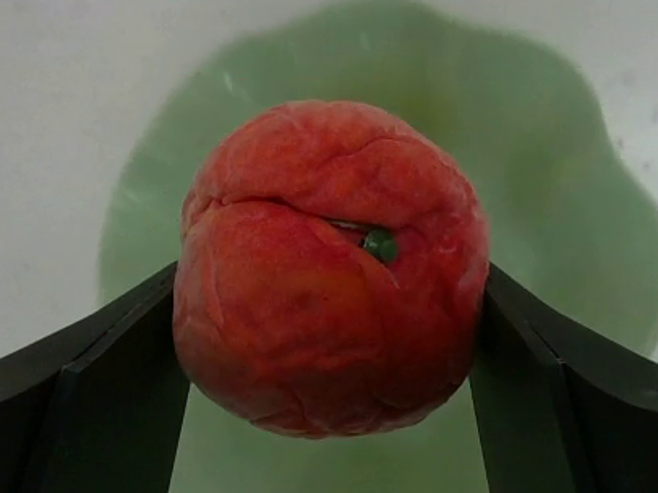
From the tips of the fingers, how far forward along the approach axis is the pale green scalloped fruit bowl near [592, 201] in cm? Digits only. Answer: 6.3
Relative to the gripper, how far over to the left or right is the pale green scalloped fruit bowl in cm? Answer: 9.3 to the right
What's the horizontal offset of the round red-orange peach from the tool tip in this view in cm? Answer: 0.2 to the right
